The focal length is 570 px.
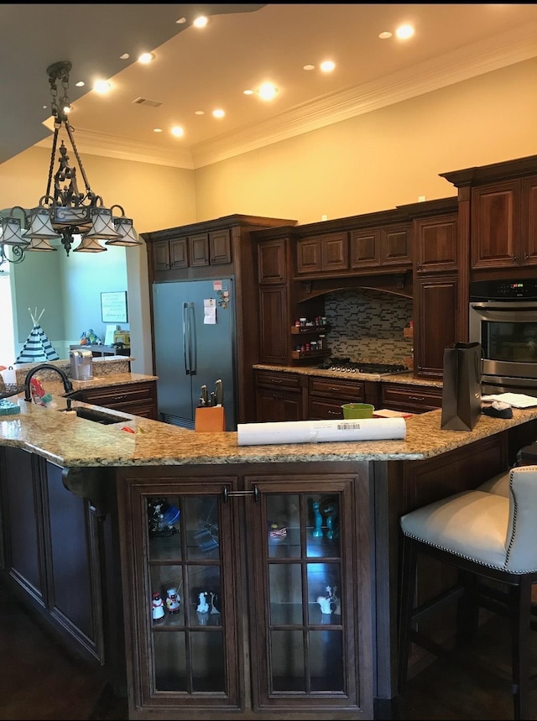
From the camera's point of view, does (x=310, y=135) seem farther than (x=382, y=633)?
Yes

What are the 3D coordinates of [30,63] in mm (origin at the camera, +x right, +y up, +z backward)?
(-1121, 1399, -2674)

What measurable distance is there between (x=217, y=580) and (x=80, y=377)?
308cm

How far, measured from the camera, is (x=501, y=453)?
103 inches

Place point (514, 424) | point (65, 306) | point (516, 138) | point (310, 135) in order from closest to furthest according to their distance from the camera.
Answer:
point (514, 424), point (516, 138), point (310, 135), point (65, 306)

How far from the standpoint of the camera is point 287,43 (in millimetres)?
3895

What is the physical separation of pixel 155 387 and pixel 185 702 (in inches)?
122

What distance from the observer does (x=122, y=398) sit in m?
4.52

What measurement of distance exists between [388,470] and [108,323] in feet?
25.3

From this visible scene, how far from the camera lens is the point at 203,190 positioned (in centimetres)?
667

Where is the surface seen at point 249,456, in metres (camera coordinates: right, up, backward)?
(-0.06, -0.30, -1.76)

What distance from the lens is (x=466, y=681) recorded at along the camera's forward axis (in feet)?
6.93

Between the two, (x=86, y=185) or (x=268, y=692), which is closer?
(x=268, y=692)

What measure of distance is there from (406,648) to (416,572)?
0.27m

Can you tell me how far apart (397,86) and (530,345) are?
2451 millimetres

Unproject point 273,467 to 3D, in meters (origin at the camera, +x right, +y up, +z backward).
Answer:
(0.02, -0.34, -1.83)

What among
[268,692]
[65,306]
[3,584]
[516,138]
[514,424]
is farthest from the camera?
[65,306]

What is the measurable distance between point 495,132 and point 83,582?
396 centimetres

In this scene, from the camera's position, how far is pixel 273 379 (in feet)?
17.7

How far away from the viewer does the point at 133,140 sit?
19.9ft

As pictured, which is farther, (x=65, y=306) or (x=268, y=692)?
(x=65, y=306)

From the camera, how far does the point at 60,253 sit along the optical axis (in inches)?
400

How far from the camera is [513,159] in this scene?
393 centimetres
